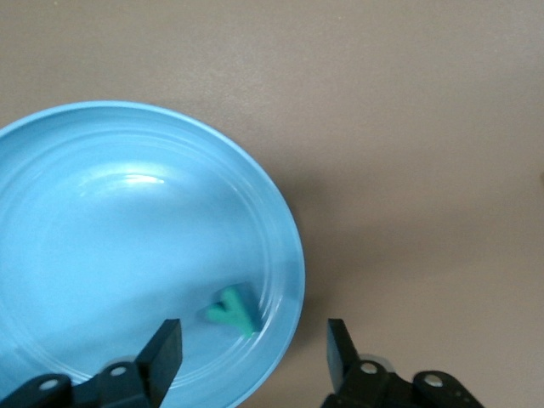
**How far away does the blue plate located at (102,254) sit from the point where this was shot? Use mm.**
192 millimeters

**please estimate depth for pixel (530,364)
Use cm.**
26 centimeters

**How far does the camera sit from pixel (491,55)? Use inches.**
8 inches

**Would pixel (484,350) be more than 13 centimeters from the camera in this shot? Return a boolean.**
True

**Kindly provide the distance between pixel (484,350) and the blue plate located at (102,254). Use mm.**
280 millimeters

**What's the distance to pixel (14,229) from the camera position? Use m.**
0.18 meters

